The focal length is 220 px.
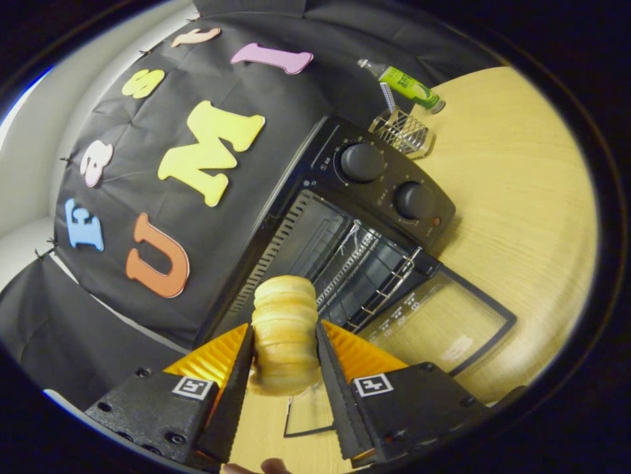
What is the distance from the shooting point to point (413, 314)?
8.03 inches

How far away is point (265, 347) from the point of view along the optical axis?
0.11 meters

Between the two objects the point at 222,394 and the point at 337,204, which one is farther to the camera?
the point at 337,204

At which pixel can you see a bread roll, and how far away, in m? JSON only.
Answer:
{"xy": [284, 332], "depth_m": 0.119}

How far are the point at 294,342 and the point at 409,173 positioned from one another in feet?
0.57

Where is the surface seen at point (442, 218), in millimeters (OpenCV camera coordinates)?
(127, -22, 188)

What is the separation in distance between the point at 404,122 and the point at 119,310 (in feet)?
4.17

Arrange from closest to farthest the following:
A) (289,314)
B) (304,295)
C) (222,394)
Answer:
(222,394), (289,314), (304,295)

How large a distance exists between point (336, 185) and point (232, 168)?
523mm

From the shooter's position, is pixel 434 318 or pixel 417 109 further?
pixel 417 109

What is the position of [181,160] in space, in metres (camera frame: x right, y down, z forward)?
(-0.438, -0.303, 0.579)

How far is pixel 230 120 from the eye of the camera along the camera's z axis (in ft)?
1.80

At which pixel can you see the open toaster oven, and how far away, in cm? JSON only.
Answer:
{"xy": [365, 217], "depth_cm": 18.0}

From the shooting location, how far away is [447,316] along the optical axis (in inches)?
6.34

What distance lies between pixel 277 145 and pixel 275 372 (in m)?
0.61

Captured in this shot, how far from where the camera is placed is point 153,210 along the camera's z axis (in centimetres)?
60.3

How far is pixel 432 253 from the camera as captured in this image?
0.23 m

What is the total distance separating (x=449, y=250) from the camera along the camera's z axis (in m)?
0.21

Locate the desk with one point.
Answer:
(516, 197)

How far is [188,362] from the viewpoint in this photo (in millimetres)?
74
